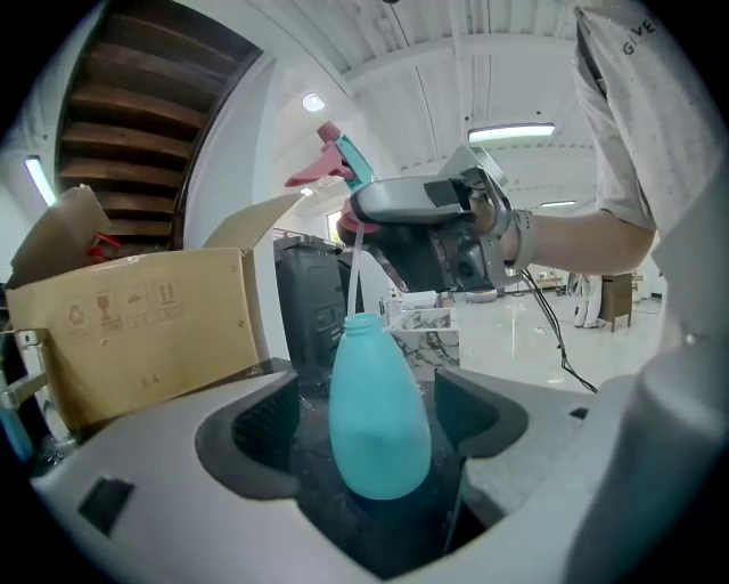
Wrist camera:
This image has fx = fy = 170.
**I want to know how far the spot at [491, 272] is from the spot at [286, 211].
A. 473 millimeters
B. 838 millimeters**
A

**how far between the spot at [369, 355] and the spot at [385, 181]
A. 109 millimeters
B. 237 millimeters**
A

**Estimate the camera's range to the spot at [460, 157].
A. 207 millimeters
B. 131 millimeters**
B

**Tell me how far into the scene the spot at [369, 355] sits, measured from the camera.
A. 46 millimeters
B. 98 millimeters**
B

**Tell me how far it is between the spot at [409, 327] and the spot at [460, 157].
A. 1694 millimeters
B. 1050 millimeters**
B

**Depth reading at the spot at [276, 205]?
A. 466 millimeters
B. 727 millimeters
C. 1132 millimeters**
A

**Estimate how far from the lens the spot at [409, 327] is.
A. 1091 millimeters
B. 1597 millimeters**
A

